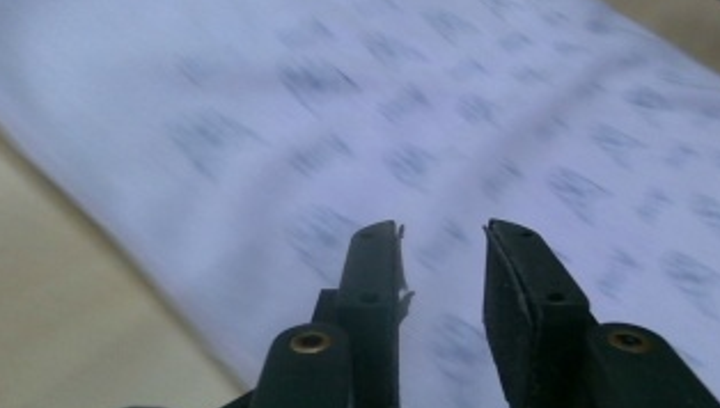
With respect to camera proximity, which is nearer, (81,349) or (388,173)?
(81,349)

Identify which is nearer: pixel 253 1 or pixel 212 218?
pixel 212 218

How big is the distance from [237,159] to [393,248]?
0.424 feet

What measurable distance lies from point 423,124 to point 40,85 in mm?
163

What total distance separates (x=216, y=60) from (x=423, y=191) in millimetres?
117

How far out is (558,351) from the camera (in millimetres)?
70

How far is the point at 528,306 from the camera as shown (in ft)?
0.244

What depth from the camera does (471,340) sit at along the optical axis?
173 mm

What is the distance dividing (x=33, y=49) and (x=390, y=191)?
0.165 m

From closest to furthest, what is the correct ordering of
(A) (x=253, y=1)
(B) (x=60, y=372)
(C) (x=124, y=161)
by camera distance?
1. (B) (x=60, y=372)
2. (C) (x=124, y=161)
3. (A) (x=253, y=1)

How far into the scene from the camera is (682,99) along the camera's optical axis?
306mm

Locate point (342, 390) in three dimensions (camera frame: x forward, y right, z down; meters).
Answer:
(0.060, -0.002, 0.023)

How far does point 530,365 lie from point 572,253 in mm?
152

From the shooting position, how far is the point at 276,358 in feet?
0.219

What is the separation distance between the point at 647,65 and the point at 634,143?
9.3 cm

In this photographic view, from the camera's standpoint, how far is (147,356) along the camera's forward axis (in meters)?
0.150

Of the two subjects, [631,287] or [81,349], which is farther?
[631,287]

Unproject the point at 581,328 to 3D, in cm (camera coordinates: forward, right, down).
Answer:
(6.9, 3.2, 1.8)

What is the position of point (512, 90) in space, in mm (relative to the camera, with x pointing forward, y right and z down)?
(276, 85, -63)

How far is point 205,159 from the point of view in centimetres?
20.3

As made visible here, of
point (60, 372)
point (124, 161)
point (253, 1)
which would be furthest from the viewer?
point (253, 1)

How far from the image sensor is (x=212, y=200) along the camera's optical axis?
0.628ft

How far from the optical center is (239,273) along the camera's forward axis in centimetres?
17.3
